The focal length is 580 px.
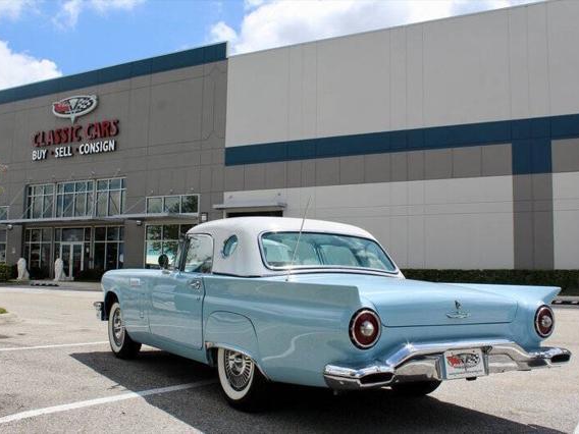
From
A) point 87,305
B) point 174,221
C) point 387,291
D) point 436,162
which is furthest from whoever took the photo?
point 174,221

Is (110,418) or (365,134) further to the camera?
(365,134)

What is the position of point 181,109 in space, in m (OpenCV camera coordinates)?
(-6.01, -6.01, 32.25)

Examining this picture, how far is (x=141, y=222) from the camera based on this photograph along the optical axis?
3254 centimetres

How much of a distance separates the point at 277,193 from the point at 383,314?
25359 millimetres

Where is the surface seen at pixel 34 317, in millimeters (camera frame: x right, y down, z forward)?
(-5922, 2328, 13352)

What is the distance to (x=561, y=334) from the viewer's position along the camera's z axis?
11220 mm

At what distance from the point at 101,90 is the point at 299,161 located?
14640mm

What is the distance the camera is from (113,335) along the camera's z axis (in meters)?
7.71

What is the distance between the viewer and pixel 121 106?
34427 mm

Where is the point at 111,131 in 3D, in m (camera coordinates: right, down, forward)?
(-10.65, -5.09, 34.51)

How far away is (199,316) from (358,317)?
206 cm

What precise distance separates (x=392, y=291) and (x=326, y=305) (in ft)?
1.72

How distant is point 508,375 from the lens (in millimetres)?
7107

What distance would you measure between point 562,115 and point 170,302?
896 inches

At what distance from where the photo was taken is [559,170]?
2399 centimetres

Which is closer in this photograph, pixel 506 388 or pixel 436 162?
pixel 506 388

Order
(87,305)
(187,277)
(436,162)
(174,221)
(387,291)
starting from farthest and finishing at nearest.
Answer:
(174,221) → (436,162) → (87,305) → (187,277) → (387,291)

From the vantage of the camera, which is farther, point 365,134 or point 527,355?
point 365,134

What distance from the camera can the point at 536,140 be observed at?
80.5 ft

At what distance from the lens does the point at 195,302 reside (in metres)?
5.60

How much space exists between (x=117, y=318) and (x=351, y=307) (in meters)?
4.67

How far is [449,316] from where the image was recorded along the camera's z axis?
4.34 m
